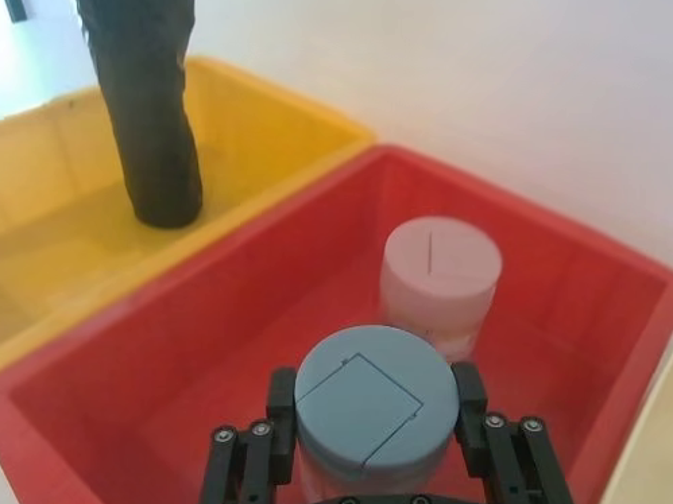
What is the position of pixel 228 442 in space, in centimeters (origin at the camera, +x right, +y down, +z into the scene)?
(-2.9, 5.2, 14.3)

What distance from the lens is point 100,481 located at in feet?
0.76

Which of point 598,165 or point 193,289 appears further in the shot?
point 598,165

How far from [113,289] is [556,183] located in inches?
10.29

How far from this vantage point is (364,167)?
30.7 cm

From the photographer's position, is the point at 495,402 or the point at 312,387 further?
the point at 495,402

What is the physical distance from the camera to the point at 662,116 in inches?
10.97

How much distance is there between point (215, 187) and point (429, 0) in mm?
191

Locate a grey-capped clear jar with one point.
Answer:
[371,394]

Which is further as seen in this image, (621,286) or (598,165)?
(598,165)

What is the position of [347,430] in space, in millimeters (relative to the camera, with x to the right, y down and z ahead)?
(3, 50, 147)

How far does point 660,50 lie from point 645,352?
0.537 ft

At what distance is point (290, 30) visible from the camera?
0.42 metres

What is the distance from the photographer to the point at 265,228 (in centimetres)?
25.8

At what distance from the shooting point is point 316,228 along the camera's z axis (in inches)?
11.43

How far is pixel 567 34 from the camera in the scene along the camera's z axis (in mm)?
292

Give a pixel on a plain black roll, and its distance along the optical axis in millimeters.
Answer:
[139,90], 276 millimeters

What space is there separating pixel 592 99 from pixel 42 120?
0.33 m

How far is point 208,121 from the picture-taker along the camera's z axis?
0.41 metres
